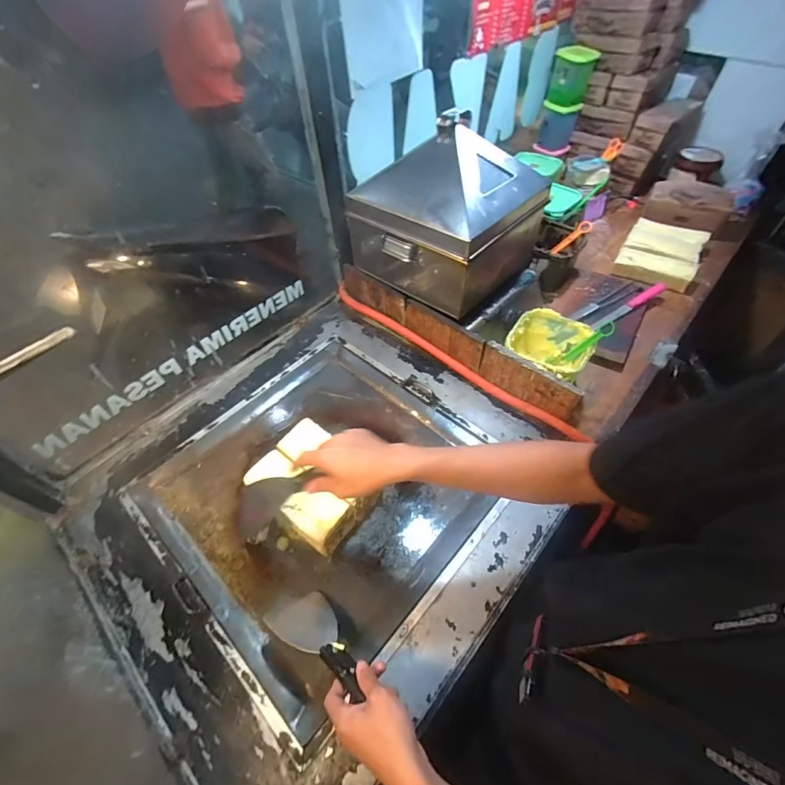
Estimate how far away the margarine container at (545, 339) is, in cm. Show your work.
Edges: (516, 321), (588, 360)
Actual span ≈ 16.1 cm
Apparent span = √((588 − 516)² + (360 − 321)²) = 82 px
Focal length ≈ 390 px
Distance = focal length × actual span ÷ apparent span = 390 × 16.1 ÷ 82 = 76.6 cm
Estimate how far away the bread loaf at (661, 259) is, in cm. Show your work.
Edges: (621, 247), (699, 268)
Actual span ≈ 21.5 cm
Apparent span = √((699 − 621)² + (268 − 247)²) = 81 px
Distance = focal length × actual span ÷ apparent span = 390 × 21.5 ÷ 81 = 103.5 cm
